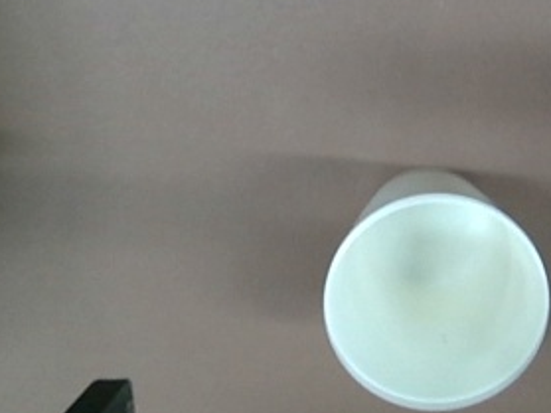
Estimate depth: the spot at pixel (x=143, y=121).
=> about 343 millimeters
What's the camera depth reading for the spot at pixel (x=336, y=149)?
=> about 334 millimeters
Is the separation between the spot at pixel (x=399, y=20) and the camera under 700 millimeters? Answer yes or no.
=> yes
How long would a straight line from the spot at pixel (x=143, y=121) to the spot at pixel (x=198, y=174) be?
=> about 33 millimeters
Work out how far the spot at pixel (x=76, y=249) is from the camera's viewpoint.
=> about 365 millimeters
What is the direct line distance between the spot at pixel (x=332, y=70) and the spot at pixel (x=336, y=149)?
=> about 35 millimeters
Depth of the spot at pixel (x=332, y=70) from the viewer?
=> about 324 millimeters
